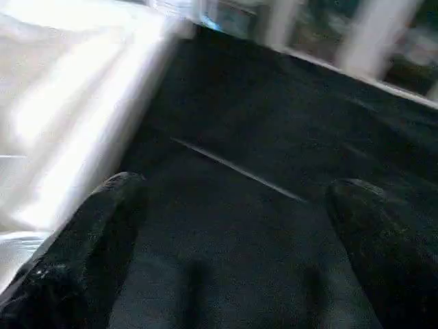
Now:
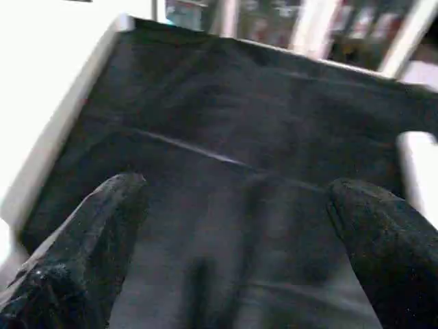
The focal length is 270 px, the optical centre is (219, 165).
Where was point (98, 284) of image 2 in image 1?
on the gripper
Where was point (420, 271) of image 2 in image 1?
on the gripper
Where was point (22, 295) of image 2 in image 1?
on the gripper
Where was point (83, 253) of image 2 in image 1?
on the gripper
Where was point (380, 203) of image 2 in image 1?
on the gripper
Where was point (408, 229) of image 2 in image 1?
on the gripper
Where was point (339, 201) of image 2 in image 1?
on the gripper
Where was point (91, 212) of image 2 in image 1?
on the gripper
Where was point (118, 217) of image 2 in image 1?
on the gripper
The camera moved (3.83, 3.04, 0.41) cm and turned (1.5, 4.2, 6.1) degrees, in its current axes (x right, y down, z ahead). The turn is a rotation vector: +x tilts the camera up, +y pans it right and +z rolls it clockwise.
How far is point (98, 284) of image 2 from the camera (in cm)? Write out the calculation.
In image 1: it moves with the camera, so can't triangulate
Depth by eye ≈ 6.1 cm
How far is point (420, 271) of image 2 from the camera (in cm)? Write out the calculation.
In image 1: it moves with the camera, so can't triangulate
Depth by eye ≈ 5.9 cm
